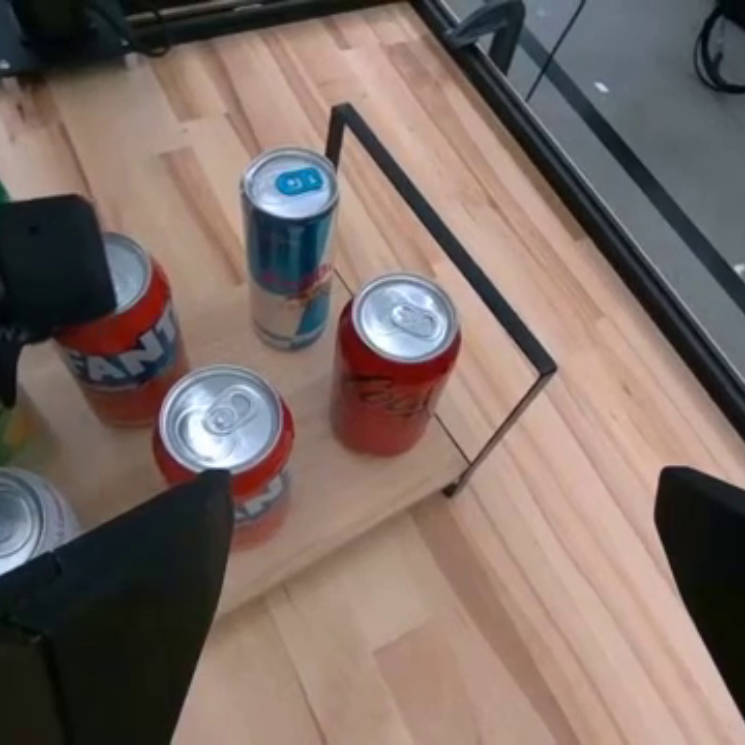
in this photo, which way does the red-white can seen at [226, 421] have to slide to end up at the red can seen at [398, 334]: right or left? right
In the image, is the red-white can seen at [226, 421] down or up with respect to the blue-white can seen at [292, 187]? down
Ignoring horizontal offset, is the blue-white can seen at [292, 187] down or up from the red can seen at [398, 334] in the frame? up
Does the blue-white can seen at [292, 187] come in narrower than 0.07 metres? yes
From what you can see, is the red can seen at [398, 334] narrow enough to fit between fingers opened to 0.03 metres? no
